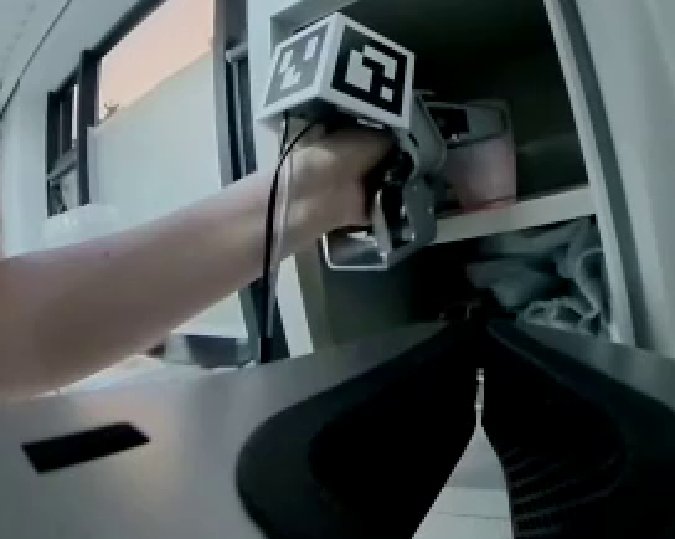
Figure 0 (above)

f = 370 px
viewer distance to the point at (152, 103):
186 cm.
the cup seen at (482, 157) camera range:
32 cm.
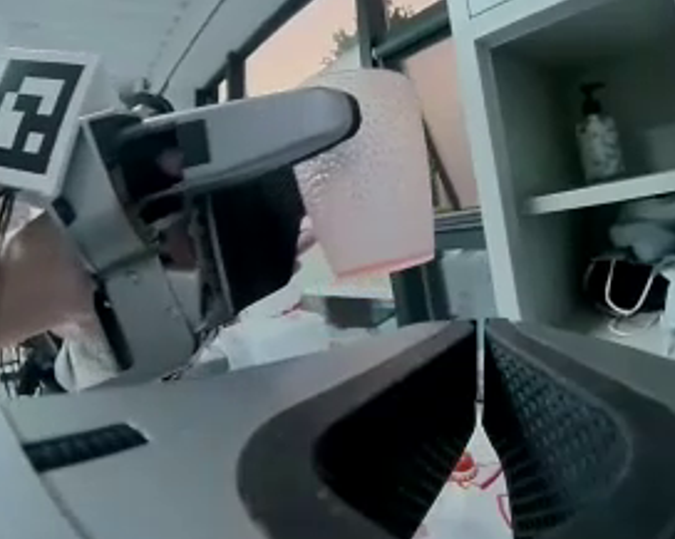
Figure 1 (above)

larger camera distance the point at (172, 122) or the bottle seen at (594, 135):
The bottle seen at (594, 135).
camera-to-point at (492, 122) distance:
39 cm.
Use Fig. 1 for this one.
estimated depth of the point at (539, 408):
8 cm.
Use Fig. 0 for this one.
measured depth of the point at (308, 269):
34 cm.
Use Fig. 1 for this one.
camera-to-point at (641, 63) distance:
46 cm.
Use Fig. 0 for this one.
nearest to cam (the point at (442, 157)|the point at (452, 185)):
The point at (442, 157).
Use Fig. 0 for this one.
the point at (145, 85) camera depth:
196 cm.
